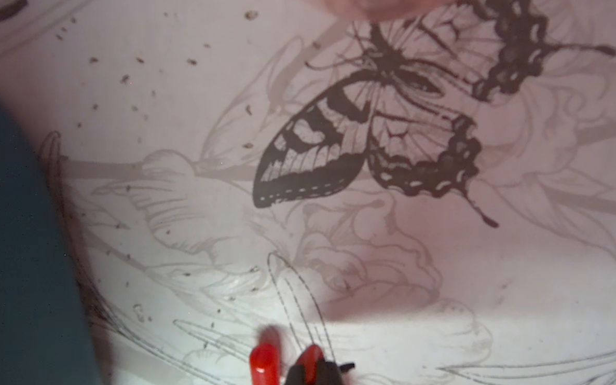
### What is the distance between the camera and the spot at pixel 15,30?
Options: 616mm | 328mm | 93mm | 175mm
93mm

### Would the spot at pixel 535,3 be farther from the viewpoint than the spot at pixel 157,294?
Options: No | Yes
No

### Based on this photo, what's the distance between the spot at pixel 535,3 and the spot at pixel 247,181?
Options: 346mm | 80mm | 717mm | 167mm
80mm

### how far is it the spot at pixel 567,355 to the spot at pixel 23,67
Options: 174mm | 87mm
174mm

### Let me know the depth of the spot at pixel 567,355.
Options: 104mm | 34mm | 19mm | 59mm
104mm

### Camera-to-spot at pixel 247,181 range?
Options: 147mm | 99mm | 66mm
99mm

